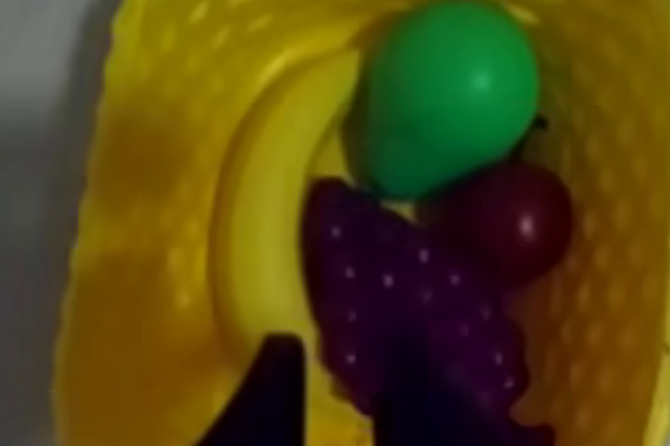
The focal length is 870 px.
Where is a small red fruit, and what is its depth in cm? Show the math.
Pixel: (509, 220)
Endpoints: (469, 177), (556, 264)
Span in pixels = √((556 − 469)² + (264 − 177)²) = 123 px
Physical span ≈ 4.7 cm
Distance = focal length × physical span / span in pixels = 870 × 4.7 / 123 = 33.2 cm
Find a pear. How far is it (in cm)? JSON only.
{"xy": [449, 95], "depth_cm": 31.1}
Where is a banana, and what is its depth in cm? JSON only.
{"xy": [274, 191], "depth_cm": 33.1}
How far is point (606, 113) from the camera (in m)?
0.304
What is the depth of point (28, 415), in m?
0.352
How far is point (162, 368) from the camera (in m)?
0.290
